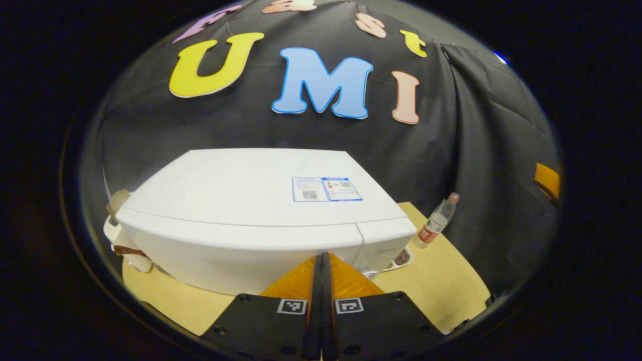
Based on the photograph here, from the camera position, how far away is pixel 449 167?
0.69m

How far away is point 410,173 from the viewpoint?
2.284 feet

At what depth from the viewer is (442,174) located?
73.4cm

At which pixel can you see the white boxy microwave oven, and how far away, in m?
(261, 211), 0.160 m

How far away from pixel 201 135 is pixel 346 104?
51.4 cm

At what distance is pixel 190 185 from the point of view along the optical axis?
177mm

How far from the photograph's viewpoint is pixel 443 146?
663mm

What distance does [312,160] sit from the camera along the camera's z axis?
30.7cm

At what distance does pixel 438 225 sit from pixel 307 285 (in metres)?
0.46

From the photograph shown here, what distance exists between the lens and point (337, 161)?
0.32 m

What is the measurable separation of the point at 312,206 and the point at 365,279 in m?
0.11

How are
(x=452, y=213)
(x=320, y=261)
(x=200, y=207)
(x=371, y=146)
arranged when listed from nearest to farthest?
1. (x=320, y=261)
2. (x=200, y=207)
3. (x=452, y=213)
4. (x=371, y=146)

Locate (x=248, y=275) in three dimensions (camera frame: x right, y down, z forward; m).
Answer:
(-0.087, 0.124, 0.148)

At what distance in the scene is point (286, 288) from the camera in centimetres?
8.2

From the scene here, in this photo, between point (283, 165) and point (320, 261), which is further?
point (283, 165)

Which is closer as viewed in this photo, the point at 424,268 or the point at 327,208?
the point at 327,208

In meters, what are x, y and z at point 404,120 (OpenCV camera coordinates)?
(0.369, -0.318, 0.591)

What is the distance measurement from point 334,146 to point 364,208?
1.430 ft
